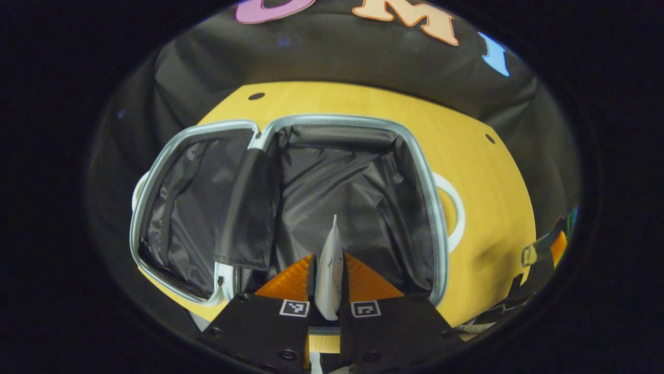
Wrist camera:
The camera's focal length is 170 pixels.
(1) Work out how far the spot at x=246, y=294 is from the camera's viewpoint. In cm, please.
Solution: 6.2cm
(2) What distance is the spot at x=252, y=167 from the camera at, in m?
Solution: 0.181m
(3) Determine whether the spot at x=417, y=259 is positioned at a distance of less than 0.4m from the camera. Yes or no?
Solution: yes
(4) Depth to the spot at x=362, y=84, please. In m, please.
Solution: 0.454m
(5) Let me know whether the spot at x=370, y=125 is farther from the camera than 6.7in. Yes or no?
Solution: yes
